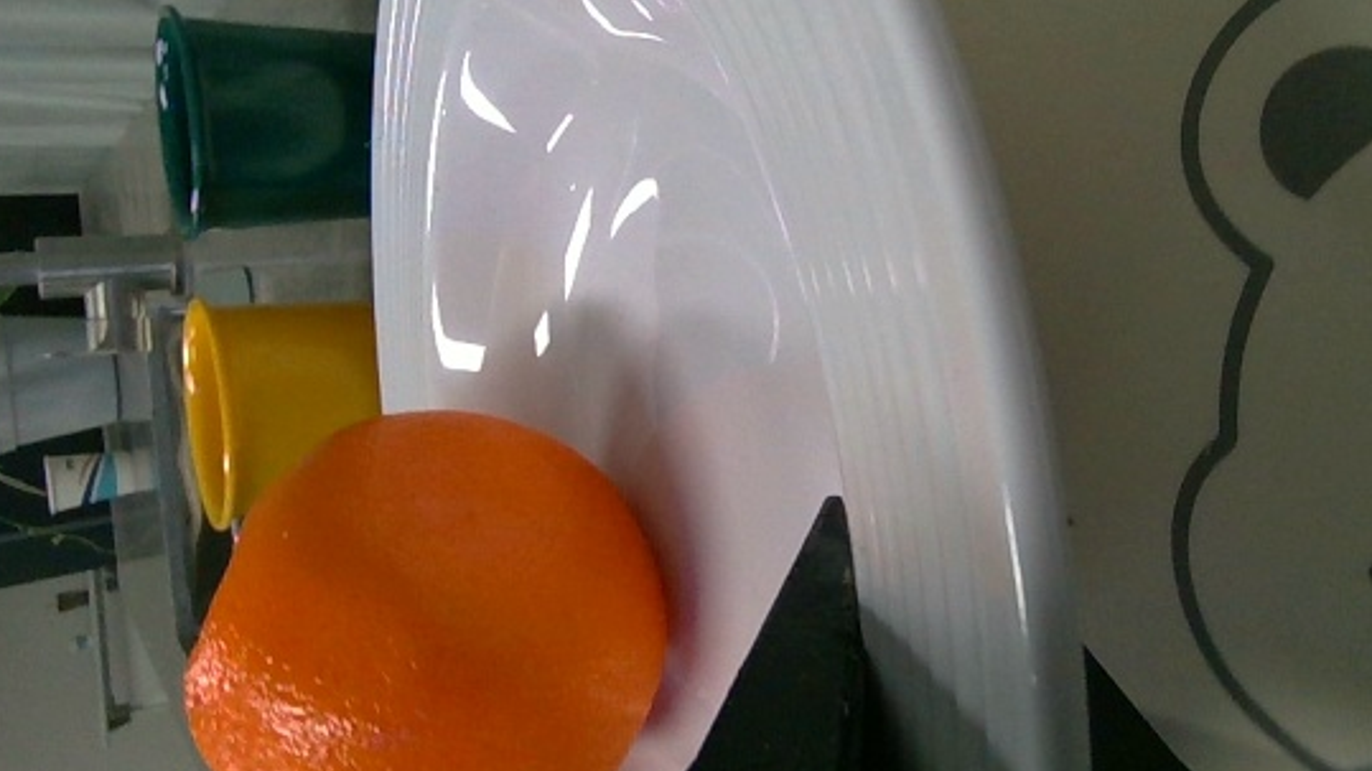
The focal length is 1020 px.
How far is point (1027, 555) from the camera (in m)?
0.061
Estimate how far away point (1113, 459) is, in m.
0.132
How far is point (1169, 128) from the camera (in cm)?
12.1
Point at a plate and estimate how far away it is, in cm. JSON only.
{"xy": [680, 131], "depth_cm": 15.4}
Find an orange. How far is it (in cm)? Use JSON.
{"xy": [428, 675], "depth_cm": 14.2}
